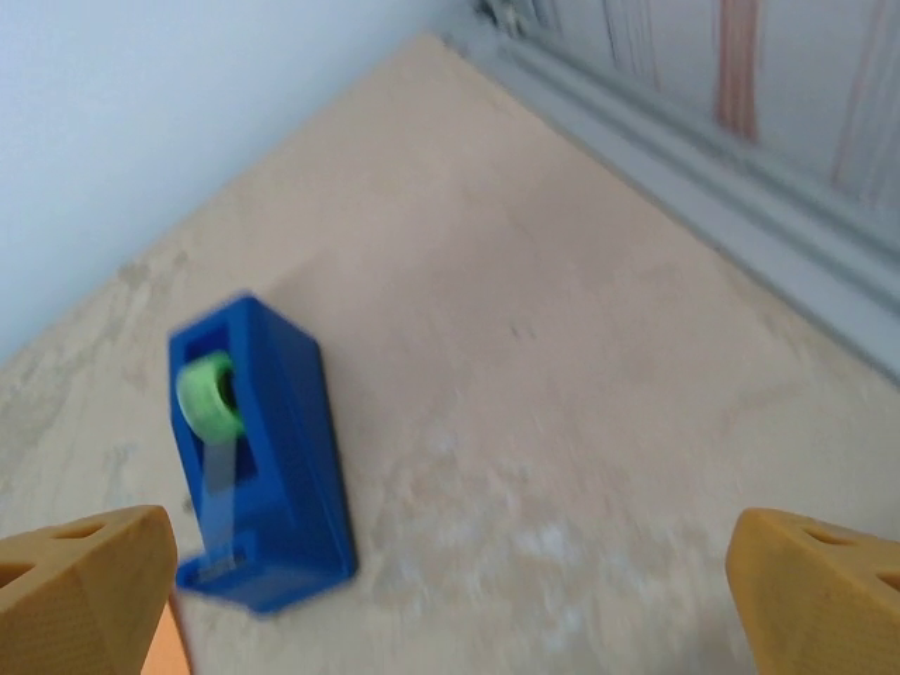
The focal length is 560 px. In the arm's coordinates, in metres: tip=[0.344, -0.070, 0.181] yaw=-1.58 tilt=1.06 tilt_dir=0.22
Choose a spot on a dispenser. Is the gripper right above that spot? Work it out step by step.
Dispenser: pixel (260, 457)
Going straight down, the gripper lands at: (609, 615)
Gap right in the picture ≈ -0.142 m
Gap up in the picture ≈ 0.066 m
Picture right, in the arm's axes = (cos(yaw), sin(yaw)) = (cos(-1.58), sin(-1.58)) = (-0.009, -1.000)
Picture up, in the arm's axes = (-sin(yaw), cos(yaw)) = (1.000, -0.009)
Move = gap right * picture right + gap up * picture up = -0.142 * (-0.009, -1.000) + 0.066 * (1.000, -0.009) = (0.067, 0.141) m
New position = tip + move = (0.344, -0.070) + (0.067, 0.141) = (0.411, 0.071) m
Length of the move = sqrt(0.067^2 + 0.141^2) = 0.156 m
Lined up (within 0.02 m)? 0.156 >= 0.02, so no
